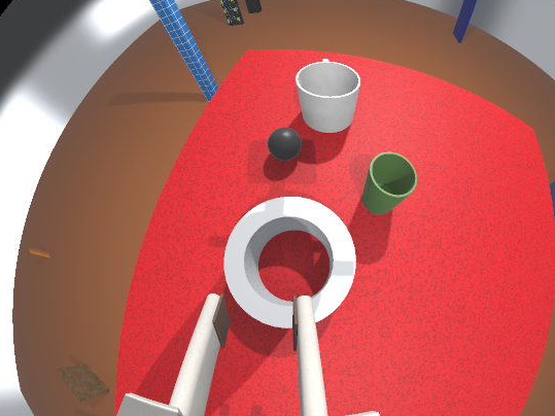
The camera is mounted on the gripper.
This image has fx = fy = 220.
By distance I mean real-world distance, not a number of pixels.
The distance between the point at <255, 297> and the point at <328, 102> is 208 millimeters.
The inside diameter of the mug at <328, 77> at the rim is 71 millimeters.
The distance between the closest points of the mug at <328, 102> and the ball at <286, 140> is 30 millimeters.
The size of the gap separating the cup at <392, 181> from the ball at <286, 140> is 82 millimeters.
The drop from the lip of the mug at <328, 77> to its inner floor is 63 millimeters.
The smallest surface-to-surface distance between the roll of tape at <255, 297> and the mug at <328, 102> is 113 millimeters.
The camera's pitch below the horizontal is 68 degrees.
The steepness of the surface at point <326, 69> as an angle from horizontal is 88 degrees.
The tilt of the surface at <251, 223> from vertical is 90 degrees.
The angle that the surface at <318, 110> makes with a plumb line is 3 degrees.
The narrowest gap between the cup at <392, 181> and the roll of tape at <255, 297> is 40 millimeters.
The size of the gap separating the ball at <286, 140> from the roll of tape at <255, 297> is 60 millimeters.
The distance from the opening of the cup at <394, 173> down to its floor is 56 millimeters.
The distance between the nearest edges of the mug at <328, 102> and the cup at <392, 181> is 78 millimeters.
